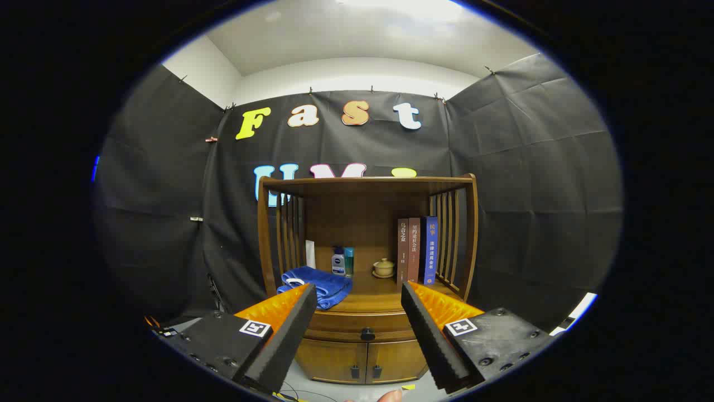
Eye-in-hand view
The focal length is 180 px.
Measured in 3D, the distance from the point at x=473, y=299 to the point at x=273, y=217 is 1.39 m.
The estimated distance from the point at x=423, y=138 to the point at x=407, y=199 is 0.76 m.
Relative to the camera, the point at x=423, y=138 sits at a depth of 1.21 m.
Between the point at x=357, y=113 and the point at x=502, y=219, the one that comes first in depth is the point at x=502, y=219.
